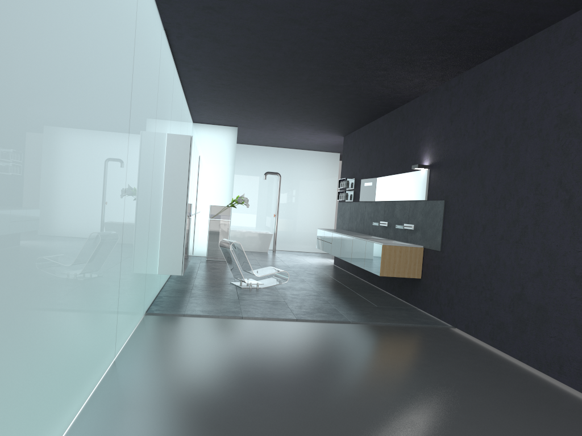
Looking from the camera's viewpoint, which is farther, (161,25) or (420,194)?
(420,194)

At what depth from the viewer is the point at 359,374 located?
16.1 feet

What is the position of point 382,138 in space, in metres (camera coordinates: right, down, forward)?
(2.04, -2.02, 11.26)

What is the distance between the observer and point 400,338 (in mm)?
6520

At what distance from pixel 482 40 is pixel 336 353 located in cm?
420

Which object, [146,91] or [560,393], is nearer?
[560,393]

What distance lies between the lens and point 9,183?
2112 mm

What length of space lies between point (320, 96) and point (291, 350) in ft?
19.3

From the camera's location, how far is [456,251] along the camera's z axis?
7.42m

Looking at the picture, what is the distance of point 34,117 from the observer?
92.1 inches

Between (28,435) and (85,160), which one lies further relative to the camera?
(85,160)

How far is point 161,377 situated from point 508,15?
510 cm

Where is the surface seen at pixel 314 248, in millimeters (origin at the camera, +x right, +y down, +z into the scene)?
(880, 745, 18793)

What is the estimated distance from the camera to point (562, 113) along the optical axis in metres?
5.31

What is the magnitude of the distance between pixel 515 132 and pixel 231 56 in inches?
166

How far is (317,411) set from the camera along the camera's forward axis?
12.9ft

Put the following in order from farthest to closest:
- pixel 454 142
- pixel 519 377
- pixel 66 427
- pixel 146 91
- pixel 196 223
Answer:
pixel 196 223 → pixel 454 142 → pixel 146 91 → pixel 519 377 → pixel 66 427

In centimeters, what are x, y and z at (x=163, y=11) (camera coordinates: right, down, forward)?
(-152, -261, 603)

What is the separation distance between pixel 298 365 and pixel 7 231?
11.3ft

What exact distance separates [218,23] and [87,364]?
4464 mm

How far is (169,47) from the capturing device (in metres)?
7.40

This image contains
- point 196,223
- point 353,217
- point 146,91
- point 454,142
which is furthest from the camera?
point 353,217

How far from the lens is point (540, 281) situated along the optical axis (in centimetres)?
548
